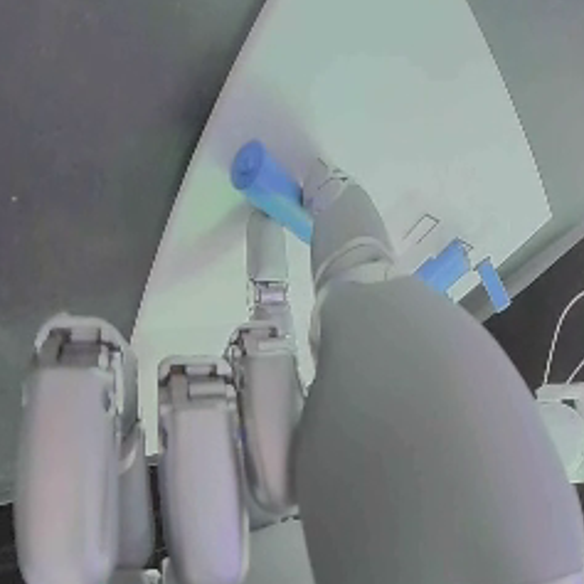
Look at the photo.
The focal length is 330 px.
pixel (528, 43) camera range: 11cm
the small blue peg @ (264, 173) observed depth: 11cm
range to pixel (439, 28): 10cm
pixel (205, 161) depth (from camera): 10cm
distance camera to pixel (563, 55): 12cm
pixel (333, 121) camera depth: 11cm
depth at pixel (363, 134): 12cm
camera depth of pixel (565, 294): 56cm
